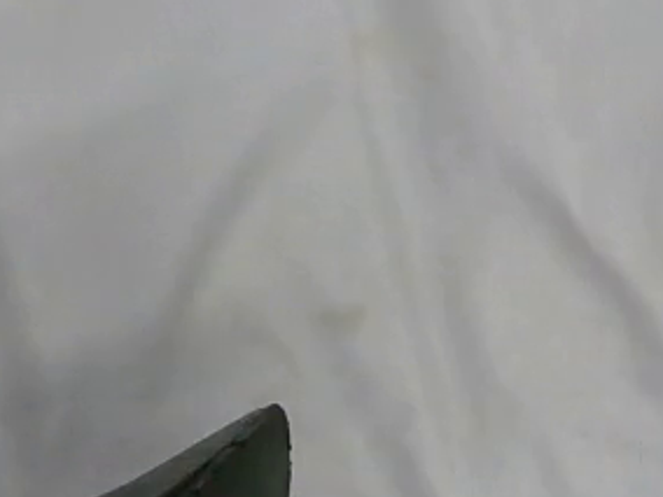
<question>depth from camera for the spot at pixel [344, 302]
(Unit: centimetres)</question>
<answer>31.8cm</answer>
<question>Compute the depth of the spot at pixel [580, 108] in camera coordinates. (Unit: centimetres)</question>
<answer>27.7cm</answer>
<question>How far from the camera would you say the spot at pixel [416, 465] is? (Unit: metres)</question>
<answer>0.307m</answer>
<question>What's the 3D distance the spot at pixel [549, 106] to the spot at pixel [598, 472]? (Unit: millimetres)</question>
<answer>116mm</answer>
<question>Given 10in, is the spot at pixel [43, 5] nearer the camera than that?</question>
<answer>no</answer>
